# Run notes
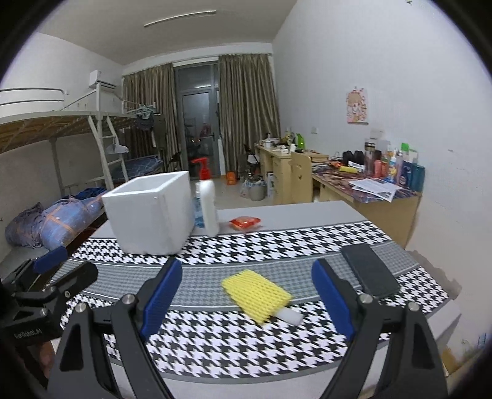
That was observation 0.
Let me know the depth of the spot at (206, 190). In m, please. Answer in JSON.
{"value_m": 0.42}
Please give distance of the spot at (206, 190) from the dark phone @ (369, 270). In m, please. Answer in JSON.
{"value_m": 0.39}
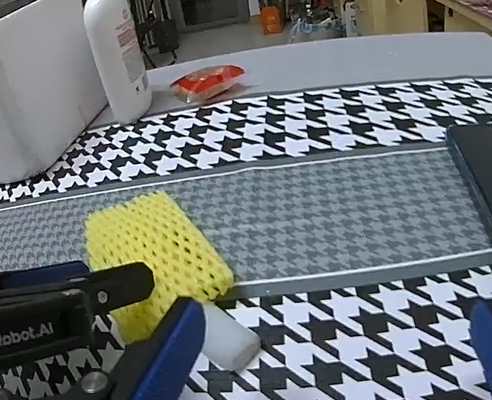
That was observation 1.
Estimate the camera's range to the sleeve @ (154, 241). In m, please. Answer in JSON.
{"value_m": 0.21}
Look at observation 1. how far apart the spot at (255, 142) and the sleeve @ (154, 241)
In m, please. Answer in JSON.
{"value_m": 0.13}
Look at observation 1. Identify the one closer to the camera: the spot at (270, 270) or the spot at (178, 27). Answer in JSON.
{"value": "spot at (270, 270)"}
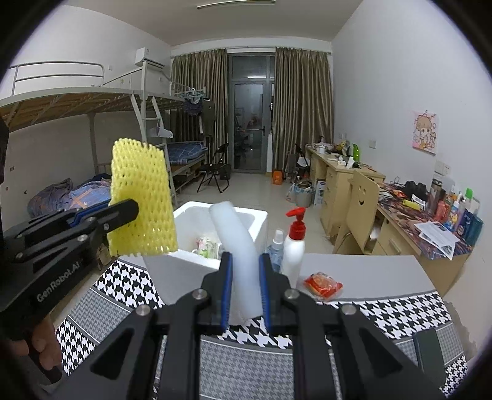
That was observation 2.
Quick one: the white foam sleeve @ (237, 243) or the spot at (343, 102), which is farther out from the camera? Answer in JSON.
{"value": "spot at (343, 102)"}
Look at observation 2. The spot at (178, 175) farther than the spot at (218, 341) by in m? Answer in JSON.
{"value_m": 2.78}
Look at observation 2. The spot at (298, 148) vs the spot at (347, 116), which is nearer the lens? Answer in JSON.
{"value": "spot at (347, 116)"}
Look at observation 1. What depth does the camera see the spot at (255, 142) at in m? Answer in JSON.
{"value_m": 0.31}
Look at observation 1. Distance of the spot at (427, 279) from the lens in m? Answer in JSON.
{"value_m": 0.17}
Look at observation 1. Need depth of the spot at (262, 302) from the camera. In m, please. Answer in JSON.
{"value_m": 0.19}
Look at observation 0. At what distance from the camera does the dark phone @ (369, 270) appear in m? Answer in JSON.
{"value_m": 0.29}
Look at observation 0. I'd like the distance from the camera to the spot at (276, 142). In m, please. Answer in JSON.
{"value_m": 2.83}
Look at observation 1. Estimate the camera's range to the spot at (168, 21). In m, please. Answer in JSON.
{"value_m": 3.17}
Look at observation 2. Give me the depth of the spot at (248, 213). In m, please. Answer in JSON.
{"value_m": 0.35}
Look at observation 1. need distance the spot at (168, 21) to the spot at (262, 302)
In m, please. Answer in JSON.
{"value_m": 3.48}
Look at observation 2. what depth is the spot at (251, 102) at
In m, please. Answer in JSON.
{"value_m": 3.34}
